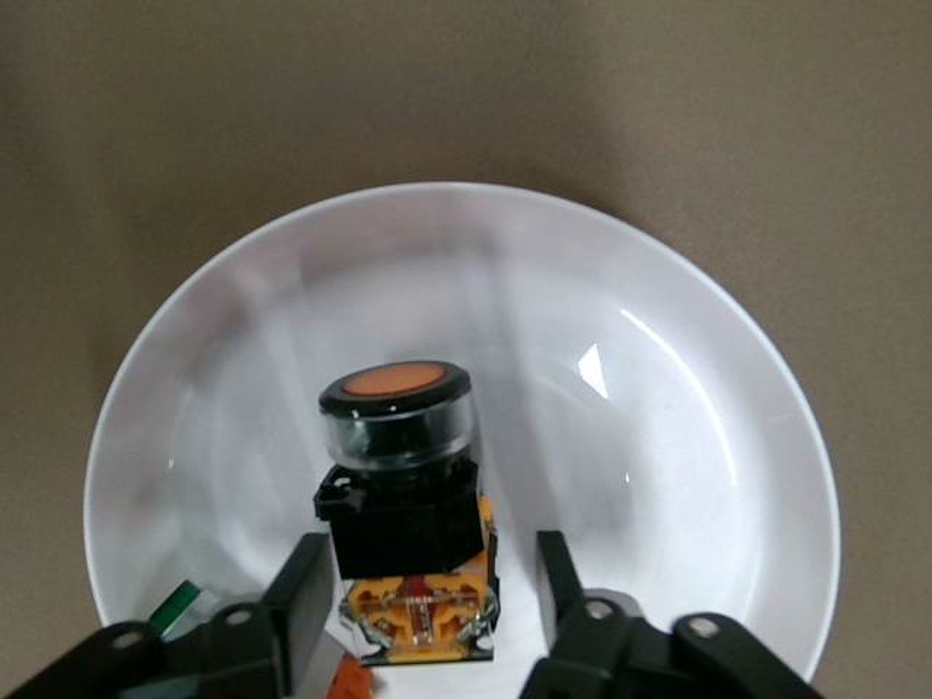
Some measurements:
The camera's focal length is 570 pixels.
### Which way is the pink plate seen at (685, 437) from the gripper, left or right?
Right

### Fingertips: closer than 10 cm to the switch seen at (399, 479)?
Yes

